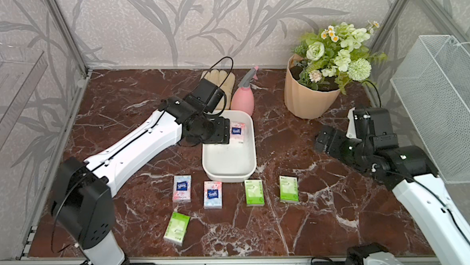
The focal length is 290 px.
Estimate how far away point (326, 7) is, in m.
1.063
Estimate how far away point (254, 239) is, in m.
0.814
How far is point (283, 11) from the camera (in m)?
1.075
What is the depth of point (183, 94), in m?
1.152
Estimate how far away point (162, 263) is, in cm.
78.5
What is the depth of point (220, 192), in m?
0.874
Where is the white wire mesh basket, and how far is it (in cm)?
(468, 126), 63.2 cm
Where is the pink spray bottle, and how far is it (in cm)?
(243, 96), 98.9 cm
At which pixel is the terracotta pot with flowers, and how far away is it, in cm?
(326, 62), 87.5 cm
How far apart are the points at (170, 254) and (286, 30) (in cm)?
85.6
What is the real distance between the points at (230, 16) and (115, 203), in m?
0.738
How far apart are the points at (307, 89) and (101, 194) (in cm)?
70.0
